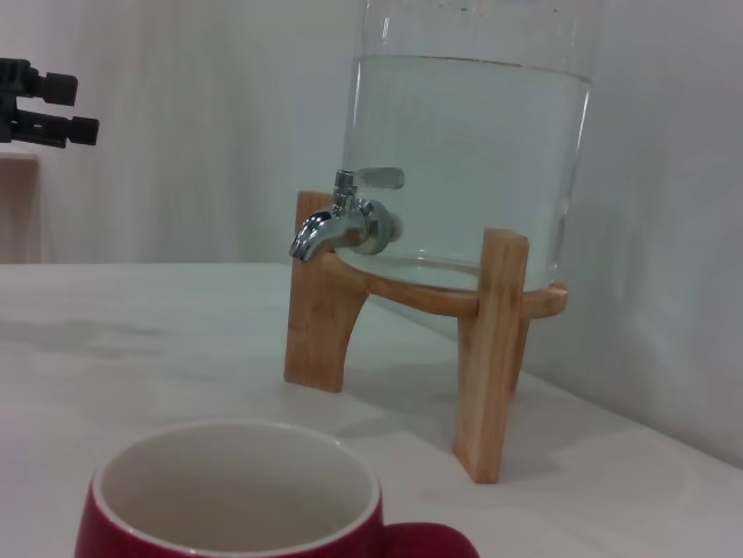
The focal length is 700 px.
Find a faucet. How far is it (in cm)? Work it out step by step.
Location: (356, 223)
Edges: (345, 171), (349, 246)
Span in pixels = √((349 − 345)² + (246 − 171)²) = 75 px
Real span ≈ 4.4 cm
Depth = focal length × real span ÷ span in pixels = 700 × 4.4 ÷ 75 = 41.1 cm
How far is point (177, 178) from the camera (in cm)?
122.5
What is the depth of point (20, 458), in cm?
39.1
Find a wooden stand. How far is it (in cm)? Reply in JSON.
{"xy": [331, 291], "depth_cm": 49.9}
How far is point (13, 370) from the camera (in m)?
0.513
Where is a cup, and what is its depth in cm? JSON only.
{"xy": [253, 488], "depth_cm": 23.1}
